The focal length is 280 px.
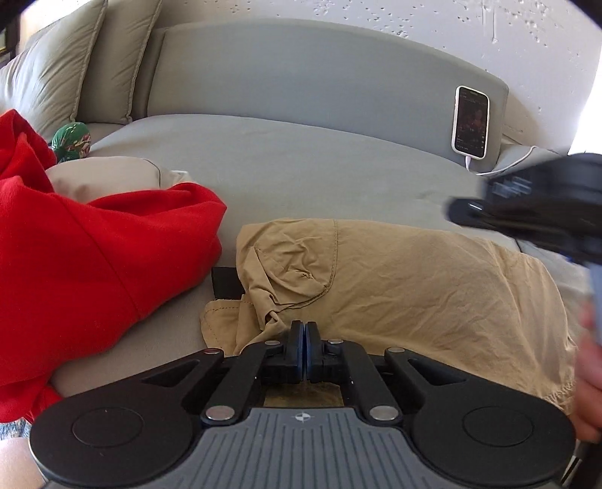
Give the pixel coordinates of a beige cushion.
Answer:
[102,177]

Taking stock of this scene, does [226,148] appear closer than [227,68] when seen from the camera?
Yes

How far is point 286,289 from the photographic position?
0.511 feet

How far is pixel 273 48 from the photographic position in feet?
1.592

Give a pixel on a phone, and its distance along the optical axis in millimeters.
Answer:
(471,122), 468 millimeters

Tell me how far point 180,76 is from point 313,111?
13.65 inches

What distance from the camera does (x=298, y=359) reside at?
0.100 metres

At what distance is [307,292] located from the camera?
156mm

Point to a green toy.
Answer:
(72, 139)

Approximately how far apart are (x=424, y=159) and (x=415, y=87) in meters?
0.173

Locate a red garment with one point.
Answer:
[83,256]

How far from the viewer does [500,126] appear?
18.43 inches

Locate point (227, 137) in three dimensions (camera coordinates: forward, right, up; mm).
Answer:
(435, -127, 215)

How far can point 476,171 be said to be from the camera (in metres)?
0.504

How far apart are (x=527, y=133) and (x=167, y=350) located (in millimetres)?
955

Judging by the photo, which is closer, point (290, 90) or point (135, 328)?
point (135, 328)

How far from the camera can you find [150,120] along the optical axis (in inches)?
19.76

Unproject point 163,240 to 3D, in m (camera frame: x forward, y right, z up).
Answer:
(0.160, -0.087, 0.014)

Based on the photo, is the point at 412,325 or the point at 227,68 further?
the point at 227,68

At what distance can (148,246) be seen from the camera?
150 millimetres

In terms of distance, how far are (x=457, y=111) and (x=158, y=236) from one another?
0.606 metres

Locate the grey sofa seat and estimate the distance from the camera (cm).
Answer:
(301, 166), 38.2 cm
